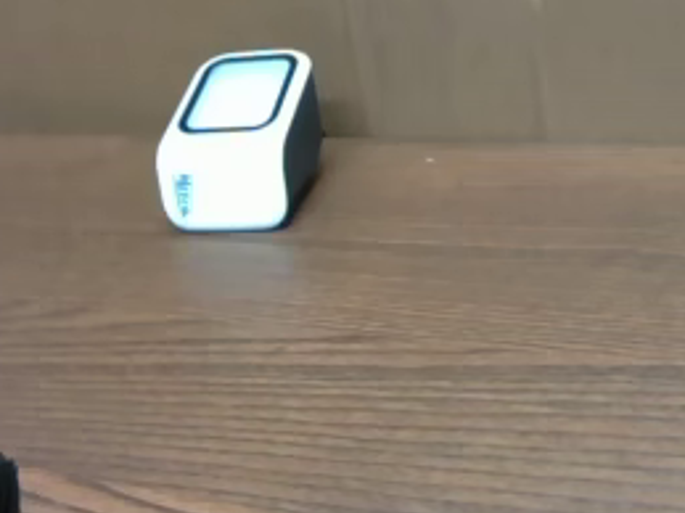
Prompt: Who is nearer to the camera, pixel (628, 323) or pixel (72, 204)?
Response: Pixel (628, 323)

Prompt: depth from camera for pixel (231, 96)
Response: 603 millimeters

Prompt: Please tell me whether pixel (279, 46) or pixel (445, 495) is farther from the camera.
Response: Pixel (279, 46)

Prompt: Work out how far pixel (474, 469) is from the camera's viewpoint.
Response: 360 millimeters

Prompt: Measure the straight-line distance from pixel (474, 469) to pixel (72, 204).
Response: 434 millimeters

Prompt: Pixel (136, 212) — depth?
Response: 653 millimeters

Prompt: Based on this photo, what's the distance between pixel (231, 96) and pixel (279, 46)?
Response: 122 millimeters

